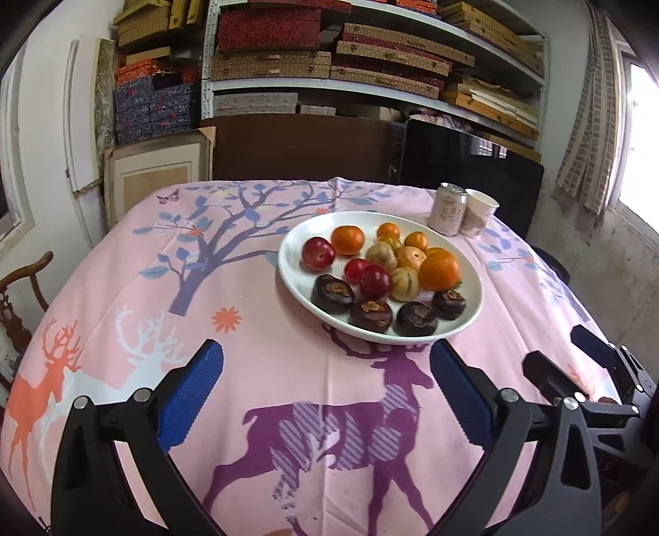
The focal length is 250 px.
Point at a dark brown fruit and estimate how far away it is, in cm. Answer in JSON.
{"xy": [371, 315], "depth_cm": 22.8}
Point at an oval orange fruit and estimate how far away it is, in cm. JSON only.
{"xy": [346, 239], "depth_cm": 32.2}
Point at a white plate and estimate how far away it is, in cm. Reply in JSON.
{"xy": [314, 226], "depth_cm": 36.0}
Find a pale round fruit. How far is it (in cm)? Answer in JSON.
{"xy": [406, 287], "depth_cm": 26.4}
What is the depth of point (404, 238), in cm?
38.4
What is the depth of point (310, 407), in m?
0.183
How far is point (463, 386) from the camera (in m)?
0.077
